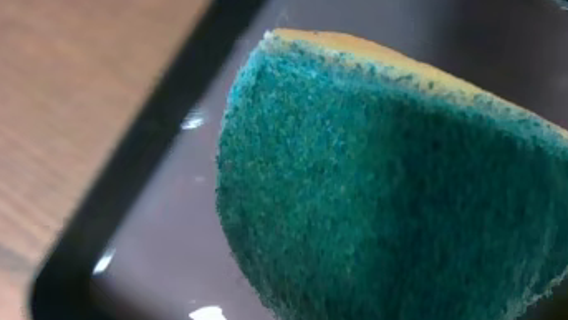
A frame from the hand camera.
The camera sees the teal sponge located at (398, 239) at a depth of 6.2 centimeters.
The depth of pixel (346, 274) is 6.4 centimeters.
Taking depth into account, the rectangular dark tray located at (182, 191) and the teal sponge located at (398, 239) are 22.4 centimeters apart.
